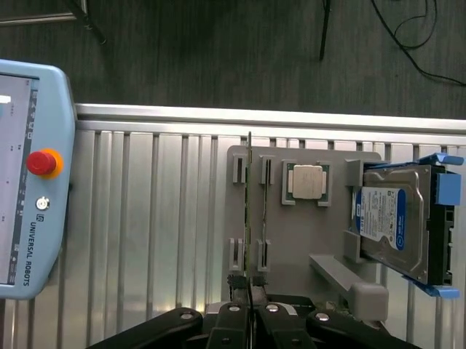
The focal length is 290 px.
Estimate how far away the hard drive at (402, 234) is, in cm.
27.4
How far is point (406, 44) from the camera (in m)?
1.276
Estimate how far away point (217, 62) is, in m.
1.241
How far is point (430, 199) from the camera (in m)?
0.237
